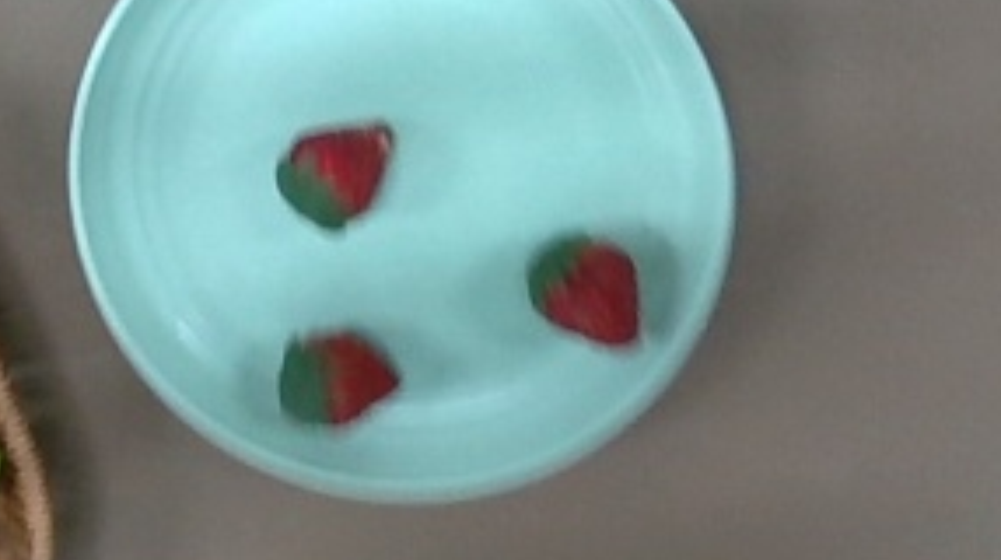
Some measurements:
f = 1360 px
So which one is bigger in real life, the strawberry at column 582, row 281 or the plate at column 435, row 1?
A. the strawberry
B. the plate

B

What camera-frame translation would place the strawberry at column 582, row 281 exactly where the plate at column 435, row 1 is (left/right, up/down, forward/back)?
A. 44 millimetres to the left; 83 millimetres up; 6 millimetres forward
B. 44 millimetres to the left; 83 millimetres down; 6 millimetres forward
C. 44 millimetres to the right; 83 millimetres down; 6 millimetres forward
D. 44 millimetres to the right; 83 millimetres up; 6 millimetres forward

A

